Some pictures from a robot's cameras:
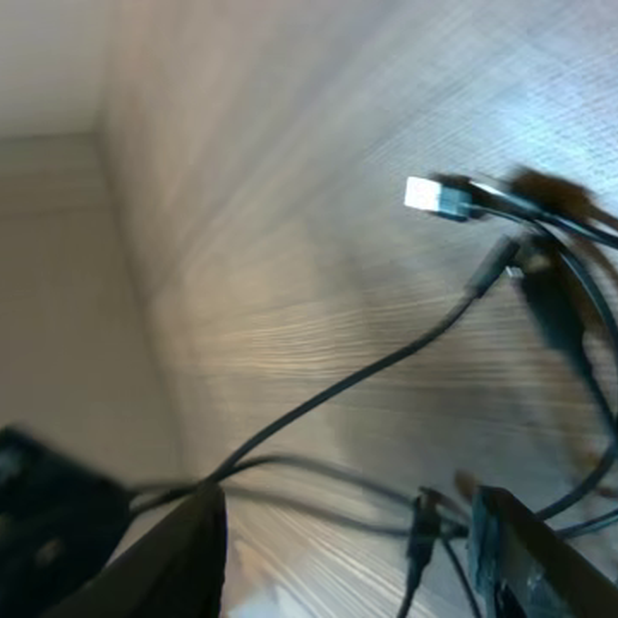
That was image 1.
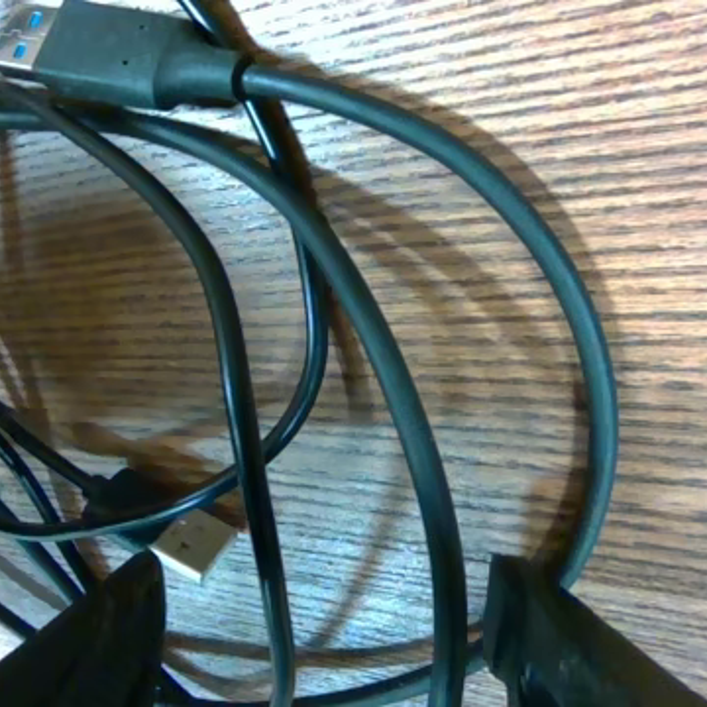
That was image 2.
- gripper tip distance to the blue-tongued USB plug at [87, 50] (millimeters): 90
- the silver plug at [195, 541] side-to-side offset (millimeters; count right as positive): -27
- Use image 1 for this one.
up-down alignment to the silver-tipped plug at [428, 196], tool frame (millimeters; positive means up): +19
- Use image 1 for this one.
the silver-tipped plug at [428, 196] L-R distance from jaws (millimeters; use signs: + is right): +27
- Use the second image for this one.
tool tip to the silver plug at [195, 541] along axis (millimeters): 25
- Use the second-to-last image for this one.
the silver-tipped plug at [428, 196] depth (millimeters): 220
